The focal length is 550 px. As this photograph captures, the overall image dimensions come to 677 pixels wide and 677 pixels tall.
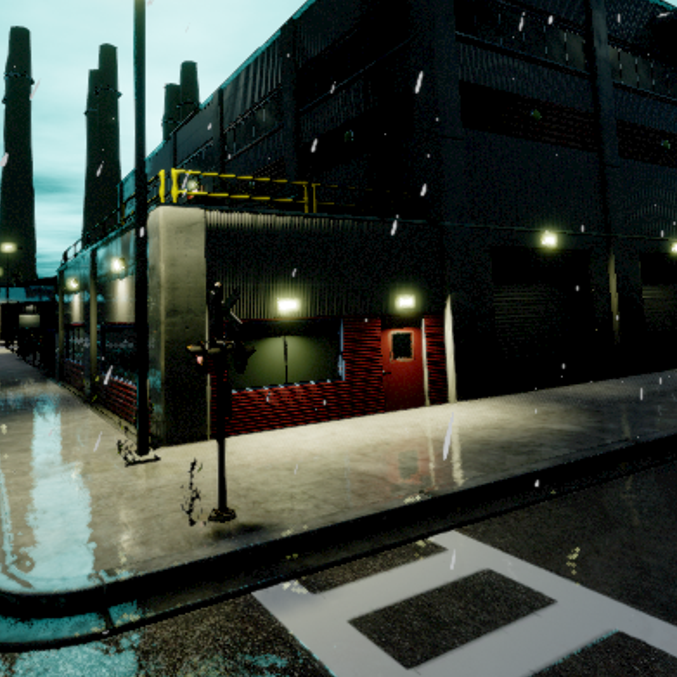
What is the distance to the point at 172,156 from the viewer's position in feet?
115

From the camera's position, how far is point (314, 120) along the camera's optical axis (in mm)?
20887

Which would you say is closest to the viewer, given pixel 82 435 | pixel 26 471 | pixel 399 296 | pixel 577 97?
pixel 26 471

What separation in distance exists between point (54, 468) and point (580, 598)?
326 inches

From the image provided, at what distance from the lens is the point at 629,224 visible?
21.0 m

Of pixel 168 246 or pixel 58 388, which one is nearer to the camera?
pixel 168 246

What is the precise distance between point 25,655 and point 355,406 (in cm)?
966

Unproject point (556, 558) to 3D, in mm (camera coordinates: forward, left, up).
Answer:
(6857, -2402, -2379)

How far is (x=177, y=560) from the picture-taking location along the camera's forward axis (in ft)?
20.1

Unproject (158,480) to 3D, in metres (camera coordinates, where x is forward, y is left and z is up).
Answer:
(9.03, 2.89, -2.18)

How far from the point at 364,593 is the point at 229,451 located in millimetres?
5335

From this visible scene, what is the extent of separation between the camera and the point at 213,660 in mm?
4962

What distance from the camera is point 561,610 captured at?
576cm

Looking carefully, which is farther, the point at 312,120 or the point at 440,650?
the point at 312,120

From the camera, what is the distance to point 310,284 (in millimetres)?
13275

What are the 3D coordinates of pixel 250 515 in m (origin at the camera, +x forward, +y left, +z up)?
(7.49, 1.17, -2.21)

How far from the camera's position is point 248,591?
6.05 meters

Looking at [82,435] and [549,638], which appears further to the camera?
[82,435]

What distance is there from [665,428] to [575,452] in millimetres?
3132

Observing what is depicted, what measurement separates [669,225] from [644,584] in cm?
2032

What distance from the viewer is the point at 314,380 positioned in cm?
1355

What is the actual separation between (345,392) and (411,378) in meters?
2.22

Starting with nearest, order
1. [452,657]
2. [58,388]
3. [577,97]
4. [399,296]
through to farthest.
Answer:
[452,657] < [399,296] < [577,97] < [58,388]
